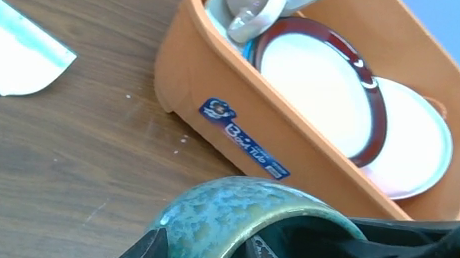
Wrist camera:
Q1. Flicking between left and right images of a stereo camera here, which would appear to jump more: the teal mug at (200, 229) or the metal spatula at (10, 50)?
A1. The teal mug

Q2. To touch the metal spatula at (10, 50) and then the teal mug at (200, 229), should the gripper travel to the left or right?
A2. Right

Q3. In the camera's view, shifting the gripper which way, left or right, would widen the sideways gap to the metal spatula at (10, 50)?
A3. Right

